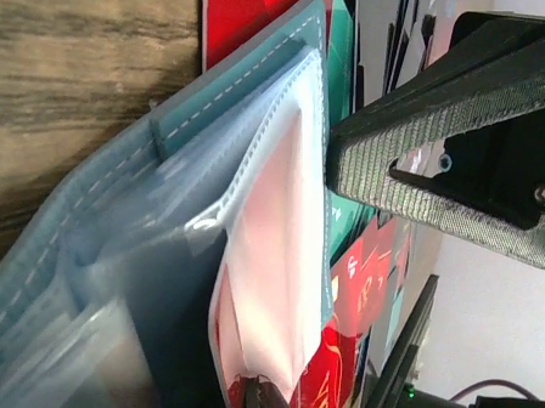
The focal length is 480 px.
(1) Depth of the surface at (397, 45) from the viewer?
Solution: Depth: 18.4 cm.
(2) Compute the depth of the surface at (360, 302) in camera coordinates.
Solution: I'd estimate 21.2 cm.
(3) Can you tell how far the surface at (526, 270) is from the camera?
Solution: Depth: 69.2 cm.
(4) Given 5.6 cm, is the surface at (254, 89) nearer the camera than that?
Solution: Nope.
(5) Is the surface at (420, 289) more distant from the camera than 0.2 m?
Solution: Yep.
